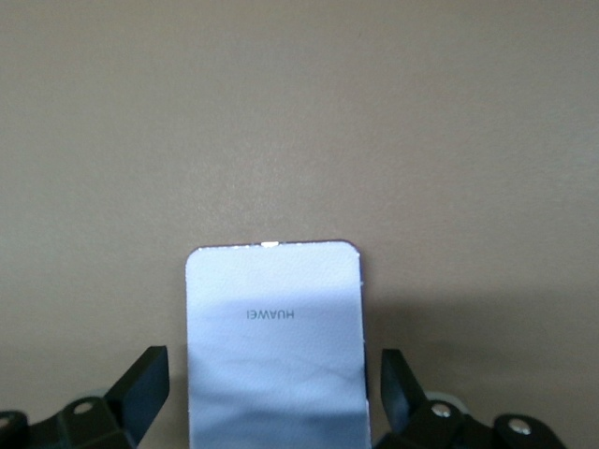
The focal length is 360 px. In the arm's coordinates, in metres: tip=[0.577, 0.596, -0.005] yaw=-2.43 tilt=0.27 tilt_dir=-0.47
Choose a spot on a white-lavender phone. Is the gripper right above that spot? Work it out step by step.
White-lavender phone: pixel (277, 364)
Going straight down, the gripper lands at: (278, 357)
Gap right in the image ≈ 0.003 m
Gap up in the image ≈ 0.001 m
Image right, in the arm's axes = (cos(yaw), sin(yaw)) = (cos(-2.43), sin(-2.43)) = (-0.757, -0.653)
Image up, in the arm's axes = (-sin(yaw), cos(yaw)) = (0.653, -0.757)
Move = gap right × image right + gap up × image up = 0.003 × (-0.757, -0.653) + 0.001 × (0.653, -0.757) = (-0.002, -0.003) m
New position = tip + move = (0.577, 0.596) + (-0.002, -0.003) = (0.575, 0.593) m
Length of the move = √((-0.002)² + (-0.003)²) = 0.004 m
Lined up (within 0.02 m)? 0.004 < 0.02, so yes
